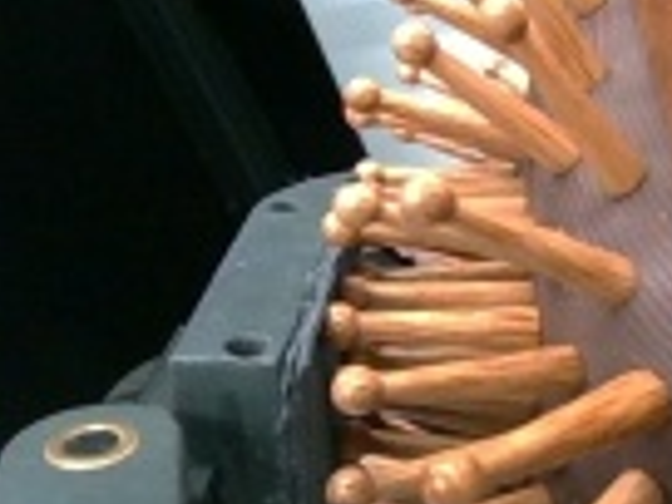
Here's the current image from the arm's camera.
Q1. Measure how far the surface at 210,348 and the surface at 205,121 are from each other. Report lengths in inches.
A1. approx 56.7 in

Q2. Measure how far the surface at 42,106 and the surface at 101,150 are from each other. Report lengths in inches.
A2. approx 3.9 in

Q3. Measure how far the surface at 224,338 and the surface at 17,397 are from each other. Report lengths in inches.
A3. approx 56.7 in

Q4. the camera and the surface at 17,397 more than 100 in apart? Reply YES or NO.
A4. NO

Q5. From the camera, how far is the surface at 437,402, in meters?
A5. It's 0.089 m away.

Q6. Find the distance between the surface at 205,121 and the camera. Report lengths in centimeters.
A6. The surface at 205,121 sits about 150.0 cm away.

